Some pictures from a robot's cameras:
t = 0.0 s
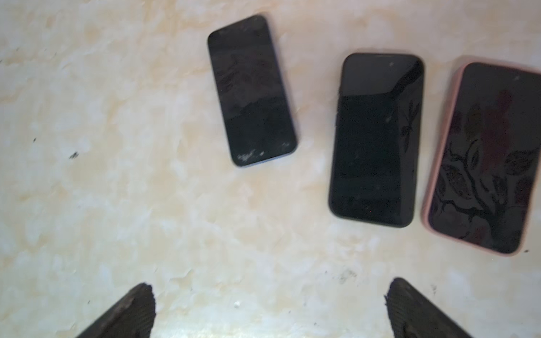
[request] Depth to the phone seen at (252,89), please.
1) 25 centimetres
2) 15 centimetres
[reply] 1) 25 centimetres
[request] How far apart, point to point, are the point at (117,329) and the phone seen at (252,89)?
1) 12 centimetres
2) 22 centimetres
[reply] 2) 22 centimetres
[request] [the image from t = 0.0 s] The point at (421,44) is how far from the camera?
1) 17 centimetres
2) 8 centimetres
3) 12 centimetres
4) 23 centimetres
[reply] 4) 23 centimetres
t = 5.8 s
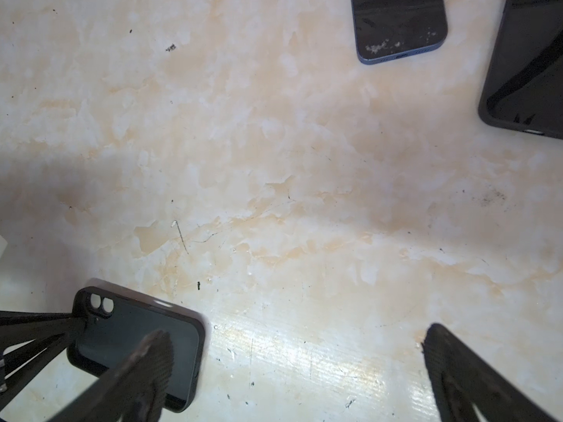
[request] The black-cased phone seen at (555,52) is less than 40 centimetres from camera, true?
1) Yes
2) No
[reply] 1) Yes
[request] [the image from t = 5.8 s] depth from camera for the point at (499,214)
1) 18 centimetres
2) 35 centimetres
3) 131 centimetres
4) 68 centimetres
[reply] 1) 18 centimetres
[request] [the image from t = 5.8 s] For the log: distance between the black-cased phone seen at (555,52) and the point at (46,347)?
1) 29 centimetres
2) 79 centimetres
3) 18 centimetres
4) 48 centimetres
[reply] 4) 48 centimetres
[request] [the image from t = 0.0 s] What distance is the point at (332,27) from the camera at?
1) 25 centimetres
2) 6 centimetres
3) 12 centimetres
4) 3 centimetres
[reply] 1) 25 centimetres
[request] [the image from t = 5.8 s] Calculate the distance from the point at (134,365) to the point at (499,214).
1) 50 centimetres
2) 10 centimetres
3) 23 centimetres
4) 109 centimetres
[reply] 3) 23 centimetres
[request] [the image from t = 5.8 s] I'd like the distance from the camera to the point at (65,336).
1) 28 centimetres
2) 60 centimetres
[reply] 1) 28 centimetres
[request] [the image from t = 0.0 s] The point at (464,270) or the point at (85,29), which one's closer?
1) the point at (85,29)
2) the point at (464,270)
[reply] 2) the point at (464,270)
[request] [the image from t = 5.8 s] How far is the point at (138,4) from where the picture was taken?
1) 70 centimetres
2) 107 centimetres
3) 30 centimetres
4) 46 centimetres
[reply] 3) 30 centimetres
